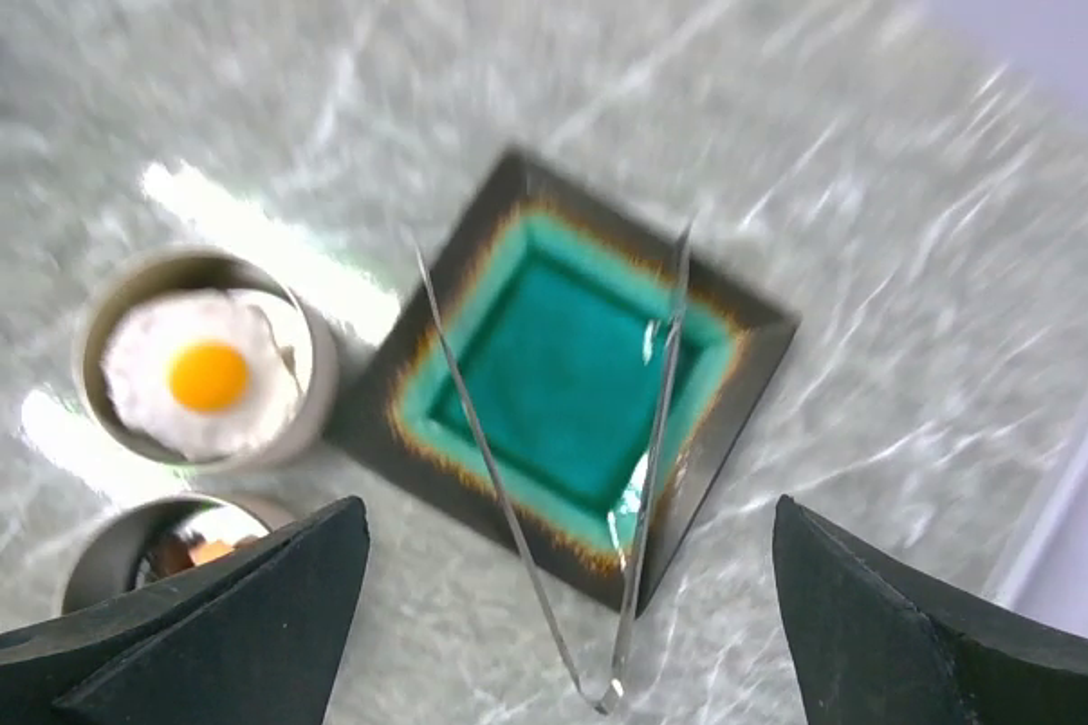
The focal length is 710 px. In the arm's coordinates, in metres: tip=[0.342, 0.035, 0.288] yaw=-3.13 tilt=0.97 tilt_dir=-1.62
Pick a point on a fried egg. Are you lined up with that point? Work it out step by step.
Fried egg: at (199, 374)
Going straight down, the gripper lands at: (549, 500)
Offset right in the picture ≈ -0.184 m
Offset up in the picture ≈ 0.066 m
Picture right, in the arm's axes = (cos(yaw), sin(yaw)) = (cos(-3.13), sin(-3.13)) = (-1.000, -0.012)
Picture up, in the arm's axes = (-sin(yaw), cos(yaw)) = (0.012, -1.000)
Move = offset right × picture right + offset up × picture up = -0.184 × (-1.000, -0.012) + 0.066 × (0.012, -1.000) = (0.185, -0.064) m
Target = tip + move = (0.342, 0.035) + (0.185, -0.064) = (0.527, -0.029) m
Distance to move = √(0.185² + (-0.064)²) = 0.196 m
Lined up (within 0.02 m)? 0.196 ≥ 0.02, so no
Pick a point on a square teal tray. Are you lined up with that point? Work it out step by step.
Square teal tray: at (762, 339)
Going straight down, the gripper lands at: (549, 500)
Offset right in the picture ≈ 0.128 m
Offset up in the picture ≈ 0.097 m
Picture right, in the arm's axes = (cos(yaw), sin(yaw)) = (cos(-3.13), sin(-3.13)) = (-1.000, -0.012)
Picture up, in the arm's axes = (-sin(yaw), cos(yaw)) = (0.012, -1.000)
Move = offset right × picture right + offset up × picture up = 0.128 × (-1.000, -0.012) + 0.097 × (0.012, -1.000) = (-0.127, -0.099) m
Target = tip + move = (0.342, 0.035) + (-0.127, -0.099) = (0.215, -0.064) m
Distance to move = √((-0.127)² + (-0.099)²) = 0.161 m
Lined up (within 0.02 m)? 0.161 ≥ 0.02, so no
